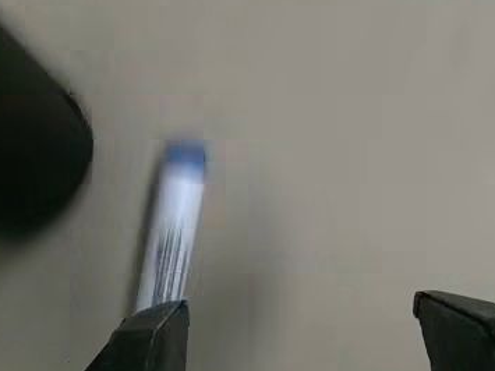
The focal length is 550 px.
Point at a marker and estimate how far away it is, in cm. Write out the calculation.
Location: (174, 215)
Opposite edges: (150, 222), (195, 231)
Size in pixels = √((195 - 150)² + (231 - 222)²) = 46 px
Real size ≈ 1.5 cm
Distance from the camera = focal length × real size / size in pixels = 550 × 1.5 / 46 = 17.9 cm
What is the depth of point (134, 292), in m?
0.177
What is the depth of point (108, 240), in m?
0.179
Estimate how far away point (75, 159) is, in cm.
17.4
